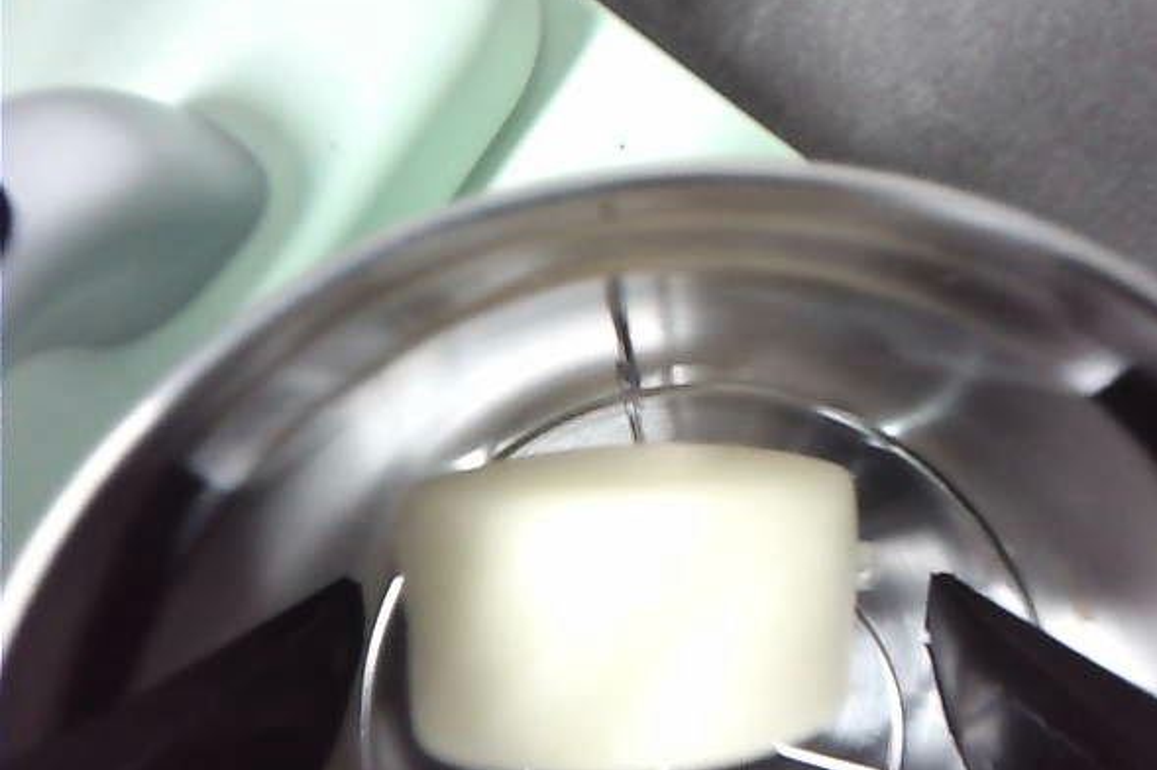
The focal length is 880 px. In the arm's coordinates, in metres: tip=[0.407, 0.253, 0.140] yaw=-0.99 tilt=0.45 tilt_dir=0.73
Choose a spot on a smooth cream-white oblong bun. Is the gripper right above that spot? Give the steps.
Smooth cream-white oblong bun: pixel (631, 604)
Spot straight below the gripper: (651, 606)
Error right in the picture ≈ 0.000 m
Error up in the picture ≈ 0.005 m
Picture right, in the arm's axes = (cos(yaw), sin(yaw)) = (cos(-0.99), sin(-0.99)) = (0.549, -0.836)
Picture up, in the arm's axes = (-sin(yaw), cos(yaw)) = (0.836, 0.549)
Move = error right · picture right + error up · picture up = 0.000 · (0.549, -0.836) + 0.005 · (0.836, 0.549) = (0.004, 0.003) m
Target = tip + move = (0.407, 0.253) + (0.004, 0.003) = (0.411, 0.256) m
Distance to move = √(0.004² + 0.003²) = 0.005 m
Lined up (within 0.02 m)? 0.005 < 0.02, so yes
